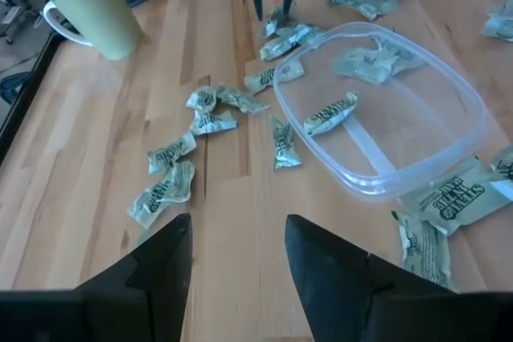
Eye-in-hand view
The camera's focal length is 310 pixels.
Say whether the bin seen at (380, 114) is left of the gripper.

no

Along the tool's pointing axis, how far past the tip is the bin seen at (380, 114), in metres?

0.15 m

